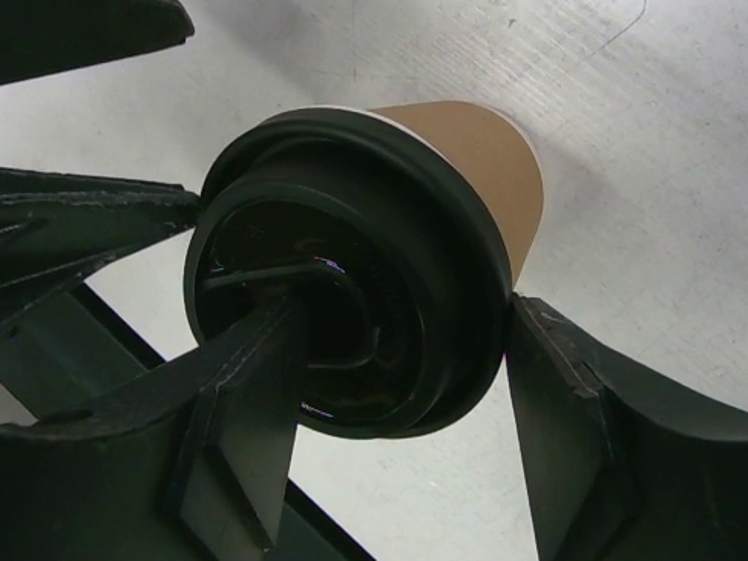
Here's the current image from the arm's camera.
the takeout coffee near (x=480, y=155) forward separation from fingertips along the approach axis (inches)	1.6
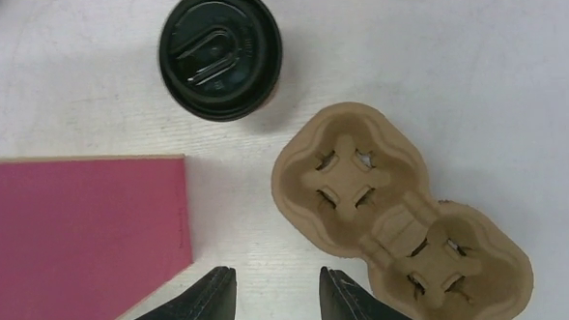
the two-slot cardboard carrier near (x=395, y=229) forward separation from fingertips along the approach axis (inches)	3.6
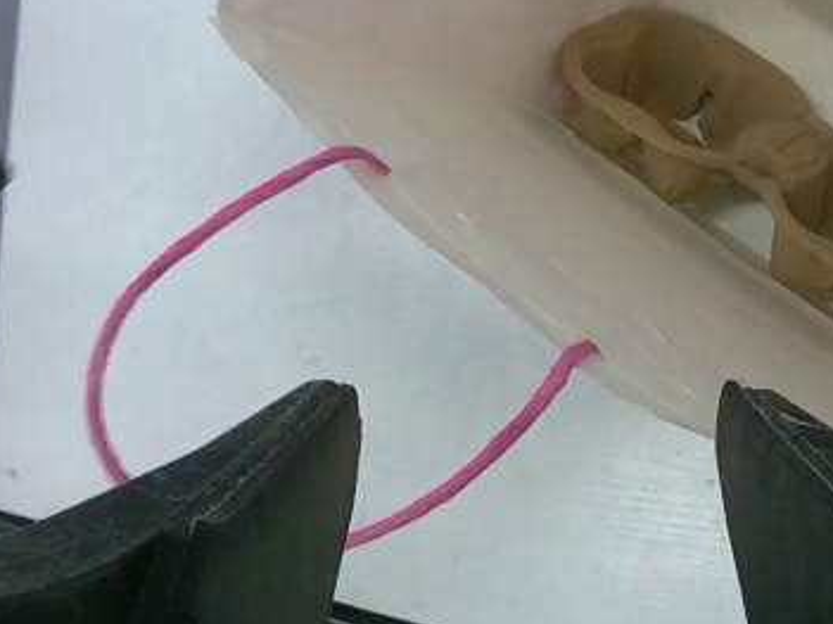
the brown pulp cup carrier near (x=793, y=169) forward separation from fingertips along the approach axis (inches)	7.8
